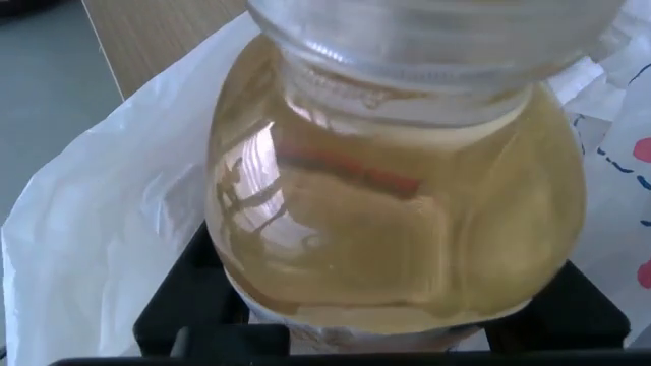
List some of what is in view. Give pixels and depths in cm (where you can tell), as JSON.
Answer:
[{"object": "bottle", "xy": [396, 203]}, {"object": "bag", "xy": [102, 234], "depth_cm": 16.7}]

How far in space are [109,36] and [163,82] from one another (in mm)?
155

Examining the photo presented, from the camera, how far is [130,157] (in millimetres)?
178

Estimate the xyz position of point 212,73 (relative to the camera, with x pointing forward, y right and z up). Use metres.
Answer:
(0.188, -0.064, 0.061)

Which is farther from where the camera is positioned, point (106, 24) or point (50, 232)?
point (106, 24)

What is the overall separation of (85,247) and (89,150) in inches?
1.91

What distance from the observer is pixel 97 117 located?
123.1cm

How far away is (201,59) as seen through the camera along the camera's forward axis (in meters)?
0.19

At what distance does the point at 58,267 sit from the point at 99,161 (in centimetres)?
5.4

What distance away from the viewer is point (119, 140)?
176 mm

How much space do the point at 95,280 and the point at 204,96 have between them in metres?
0.11

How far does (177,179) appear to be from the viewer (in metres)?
0.18

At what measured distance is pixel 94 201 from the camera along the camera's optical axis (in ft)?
0.55

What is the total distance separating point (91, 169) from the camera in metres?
0.17

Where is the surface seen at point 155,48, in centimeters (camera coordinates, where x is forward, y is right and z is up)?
(27.7, -14.3, 11.2)

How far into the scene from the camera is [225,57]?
19.1 cm
